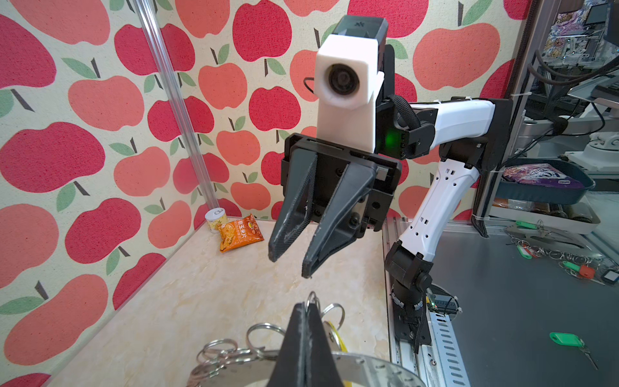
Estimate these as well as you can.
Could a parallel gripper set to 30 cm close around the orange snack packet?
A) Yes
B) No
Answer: A
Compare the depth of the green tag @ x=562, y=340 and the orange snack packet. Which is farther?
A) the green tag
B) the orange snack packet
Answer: B
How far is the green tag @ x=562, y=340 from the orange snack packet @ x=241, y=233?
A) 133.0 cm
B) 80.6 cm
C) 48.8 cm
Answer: B
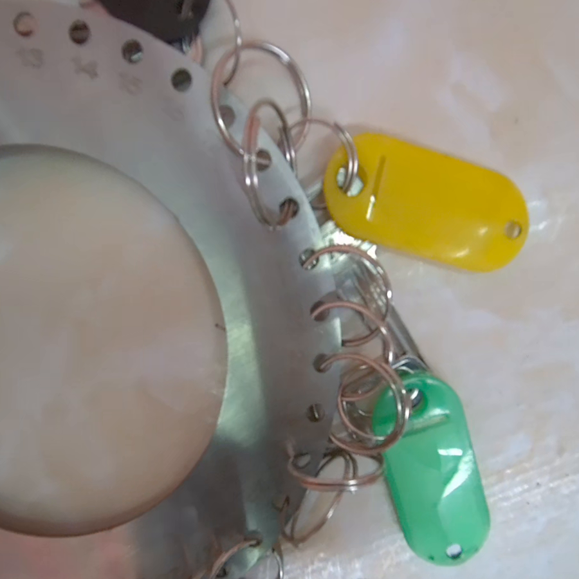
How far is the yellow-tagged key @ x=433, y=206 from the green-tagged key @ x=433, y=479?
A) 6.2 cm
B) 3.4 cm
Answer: A
